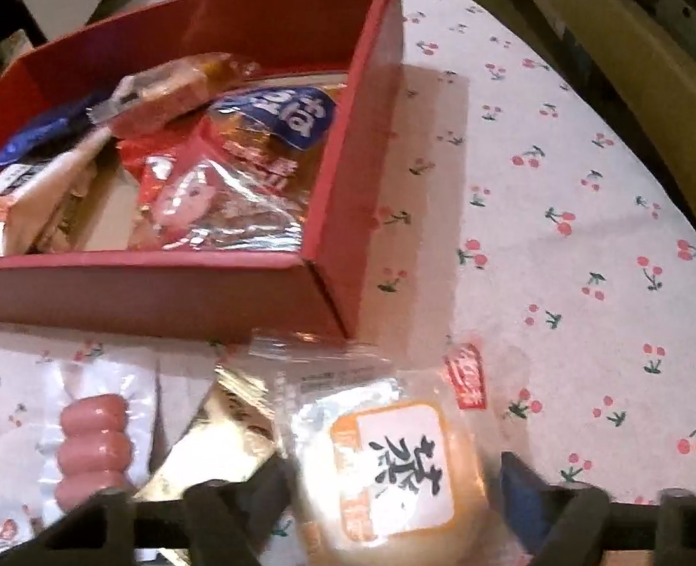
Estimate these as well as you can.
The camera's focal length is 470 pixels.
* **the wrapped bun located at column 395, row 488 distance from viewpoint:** 10.3cm
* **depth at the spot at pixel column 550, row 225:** 19.5cm
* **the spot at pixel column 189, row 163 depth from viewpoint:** 18.3cm
